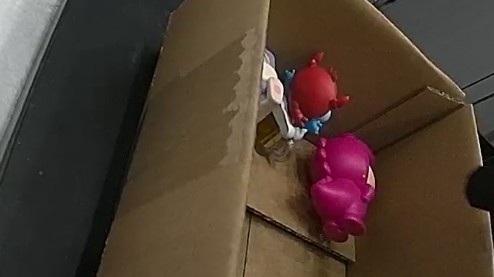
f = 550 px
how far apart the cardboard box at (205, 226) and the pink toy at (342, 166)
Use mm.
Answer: Estimated: 166mm.
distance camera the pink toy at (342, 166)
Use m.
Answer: Its depth is about 0.29m.
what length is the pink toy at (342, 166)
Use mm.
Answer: close to 59mm
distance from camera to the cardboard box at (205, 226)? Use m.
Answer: It's 0.14m away.
